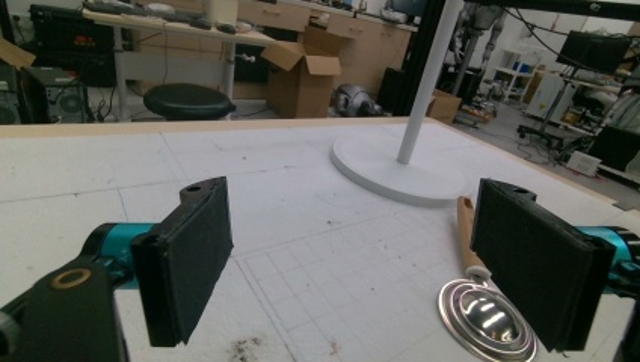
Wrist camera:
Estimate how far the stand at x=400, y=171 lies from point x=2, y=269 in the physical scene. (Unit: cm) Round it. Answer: Just about 40 cm.
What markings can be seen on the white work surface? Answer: It has thin, faint lines forming a grid, along with some dark smudges.
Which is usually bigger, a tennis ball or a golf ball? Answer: A tennis ball
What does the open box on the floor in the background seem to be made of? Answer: It seems to be made of brown cardboard.
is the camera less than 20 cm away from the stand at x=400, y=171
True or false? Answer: false
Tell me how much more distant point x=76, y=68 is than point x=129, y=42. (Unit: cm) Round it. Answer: I'd say 31 cm.
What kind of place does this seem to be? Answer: A cluttered lab or workshop
